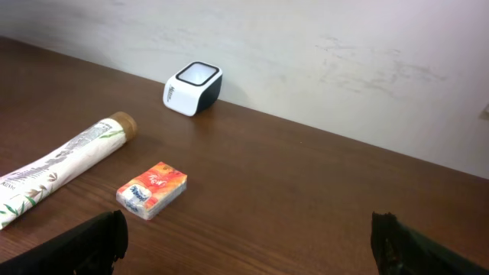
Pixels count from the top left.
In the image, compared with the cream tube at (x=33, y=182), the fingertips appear lower.
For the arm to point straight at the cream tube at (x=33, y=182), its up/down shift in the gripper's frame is 9 cm down.
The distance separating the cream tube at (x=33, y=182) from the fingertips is 29 cm.
